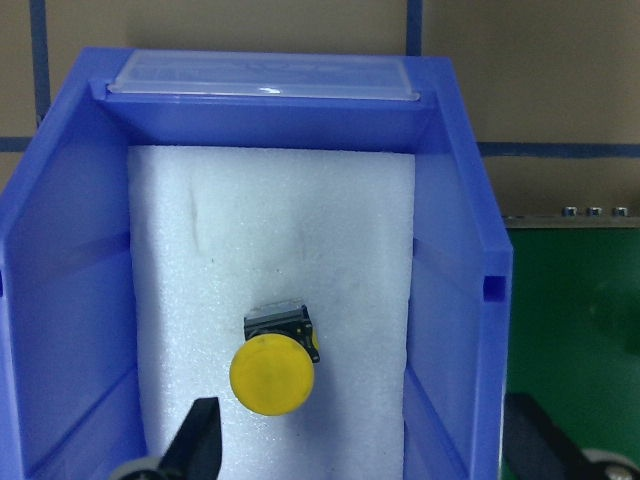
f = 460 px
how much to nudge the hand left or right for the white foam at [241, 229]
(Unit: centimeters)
left 6.2 cm
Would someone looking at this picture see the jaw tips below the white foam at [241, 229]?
yes
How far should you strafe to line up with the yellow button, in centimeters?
left 3.5 cm
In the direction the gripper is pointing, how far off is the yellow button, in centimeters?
approx. 4.9 cm
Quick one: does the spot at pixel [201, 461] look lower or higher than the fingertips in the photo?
lower
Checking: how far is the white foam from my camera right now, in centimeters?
approx. 27.9 cm
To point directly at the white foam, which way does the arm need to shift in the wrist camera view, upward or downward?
up
